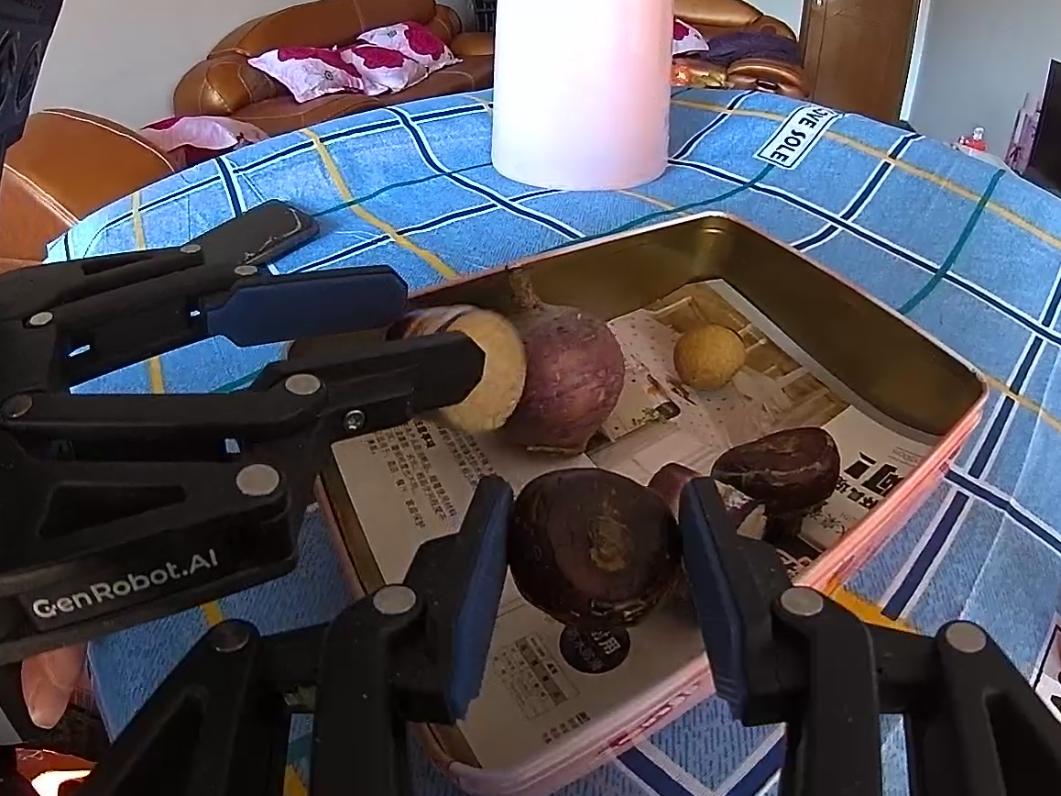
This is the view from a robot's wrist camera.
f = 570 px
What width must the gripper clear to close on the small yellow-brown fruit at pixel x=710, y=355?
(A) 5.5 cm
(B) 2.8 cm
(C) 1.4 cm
(B)
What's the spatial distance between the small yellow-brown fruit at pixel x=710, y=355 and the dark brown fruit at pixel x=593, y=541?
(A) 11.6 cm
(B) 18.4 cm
(A)
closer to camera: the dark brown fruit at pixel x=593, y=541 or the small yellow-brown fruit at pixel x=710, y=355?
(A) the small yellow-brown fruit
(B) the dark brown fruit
(B)
